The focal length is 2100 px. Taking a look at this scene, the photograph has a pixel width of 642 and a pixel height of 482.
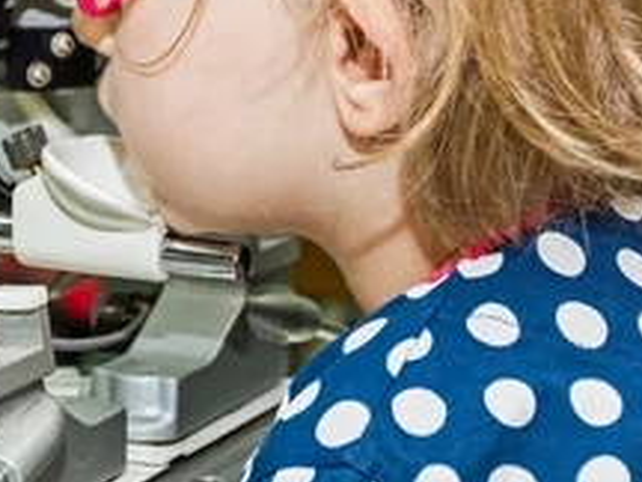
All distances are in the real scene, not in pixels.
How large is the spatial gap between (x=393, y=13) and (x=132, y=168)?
0.21 meters

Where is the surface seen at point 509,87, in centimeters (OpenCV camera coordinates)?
(7, -6, 81)

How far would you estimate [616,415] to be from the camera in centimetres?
77

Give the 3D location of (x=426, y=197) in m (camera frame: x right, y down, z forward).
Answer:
(0.04, -0.02, 0.86)

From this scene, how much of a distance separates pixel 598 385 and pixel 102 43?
0.27 metres

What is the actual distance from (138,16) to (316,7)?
79mm

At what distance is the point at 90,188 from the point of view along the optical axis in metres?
0.97

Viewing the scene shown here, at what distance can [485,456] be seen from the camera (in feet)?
2.45

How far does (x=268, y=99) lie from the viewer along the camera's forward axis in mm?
871

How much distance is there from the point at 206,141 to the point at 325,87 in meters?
0.06

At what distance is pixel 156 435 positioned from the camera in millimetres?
949

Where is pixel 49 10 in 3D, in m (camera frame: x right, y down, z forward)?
(-0.12, -0.10, 0.93)

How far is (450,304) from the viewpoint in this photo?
0.80 meters

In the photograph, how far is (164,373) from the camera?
960 mm

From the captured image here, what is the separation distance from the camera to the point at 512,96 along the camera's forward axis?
0.81m

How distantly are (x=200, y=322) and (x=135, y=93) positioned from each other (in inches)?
6.7

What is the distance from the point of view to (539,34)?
802 millimetres

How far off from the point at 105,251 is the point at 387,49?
212 mm
